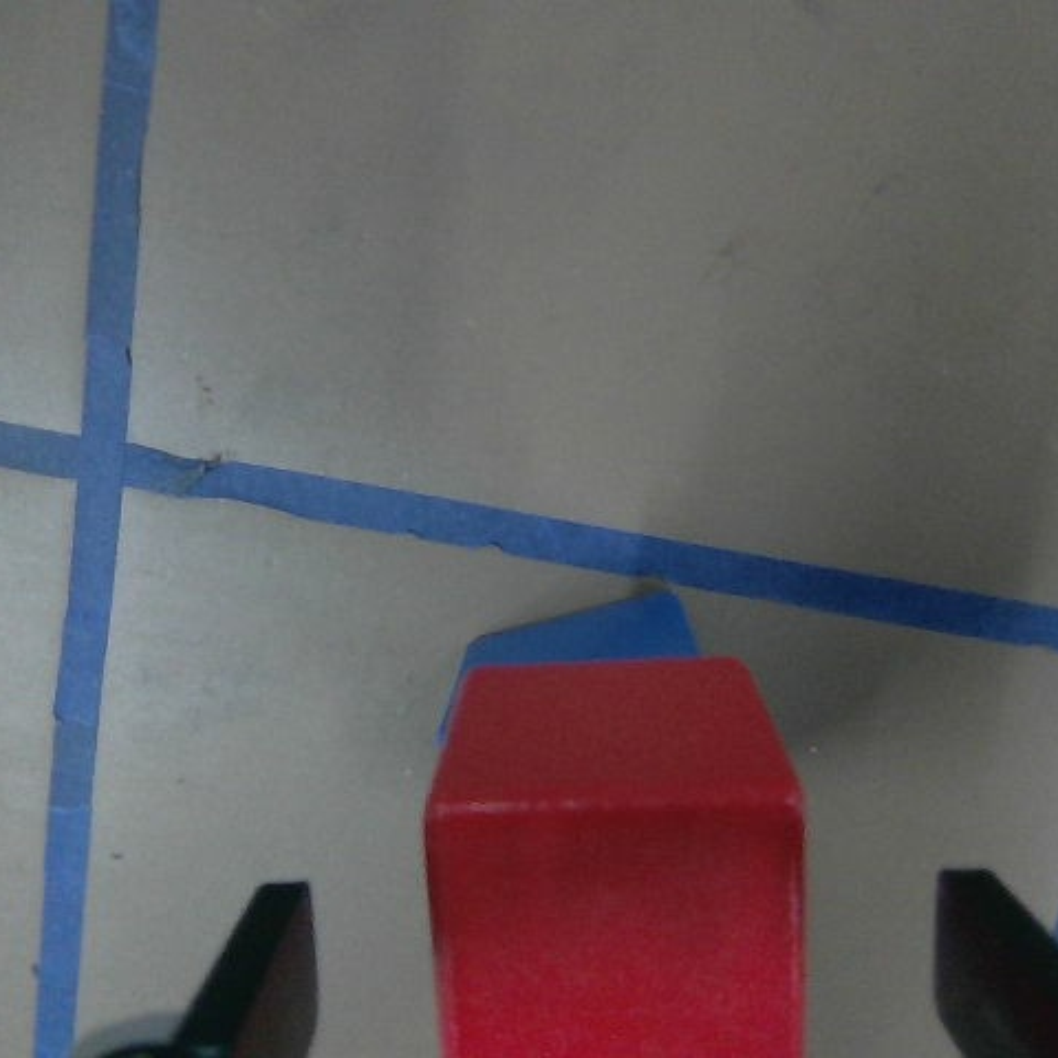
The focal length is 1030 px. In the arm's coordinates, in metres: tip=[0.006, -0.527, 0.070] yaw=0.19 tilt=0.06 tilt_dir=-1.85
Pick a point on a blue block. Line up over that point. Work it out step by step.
Blue block: at (649, 627)
Going straight down, the gripper lands at: (617, 898)
Offset right in the picture ≈ 0.009 m
Offset up in the picture ≈ 0.030 m
Picture right, in the arm's axes = (cos(yaw), sin(yaw)) = (cos(0.19), sin(0.19)) = (0.982, 0.189)
Picture up, in the arm's axes = (-sin(yaw), cos(yaw)) = (-0.189, 0.982)
Move = offset right × picture right + offset up × picture up = 0.009 × (0.982, 0.189) + 0.030 × (-0.189, 0.982) = (0.003, 0.031) m
Goal = tip + move = (0.006, -0.527) + (0.003, 0.031) = (0.009, -0.496) m
Distance to move = √(0.003² + 0.031²) = 0.031 m
Lined up to begin with (within 0.02 m)? 0.031 ≥ 0.02, so no
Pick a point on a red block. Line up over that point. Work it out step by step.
Red block: at (613, 814)
Going straight down, the gripper lands at: (617, 898)
Offset right in the picture ≈ -0.001 m
Offset up in the picture ≈ 0.027 m
Picture right, in the arm's axes = (cos(yaw), sin(yaw)) = (cos(0.19), sin(0.19)) = (0.982, 0.189)
Picture up, in the arm's axes = (-sin(yaw), cos(yaw)) = (-0.189, 0.982)
Move = offset right × picture right + offset up × picture up = -0.001 × (0.982, 0.189) + 0.027 × (-0.189, 0.982) = (-0.006, 0.026) m
Goal = tip + move = (0.006, -0.527) + (-0.006, 0.026) = (0.000, -0.501) m
Distance to move = √((-0.006)² + 0.026²) = 0.027 m
Lined up to begin with (within 0.02 m)? 0.027 ≥ 0.02, so no
